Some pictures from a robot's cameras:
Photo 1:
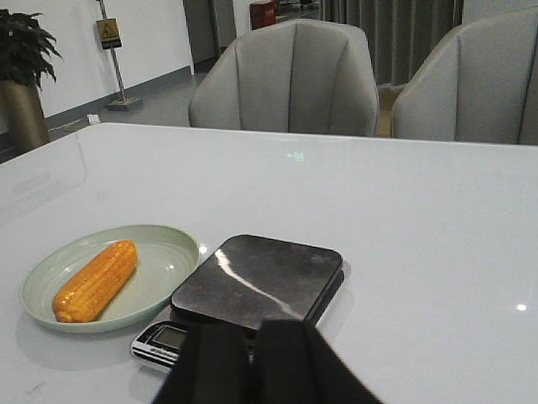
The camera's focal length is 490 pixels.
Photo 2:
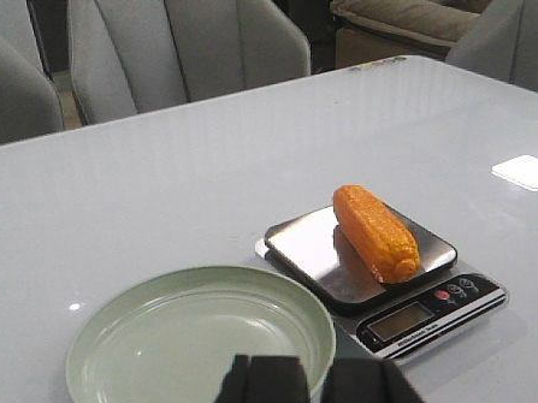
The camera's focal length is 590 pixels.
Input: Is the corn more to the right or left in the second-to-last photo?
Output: left
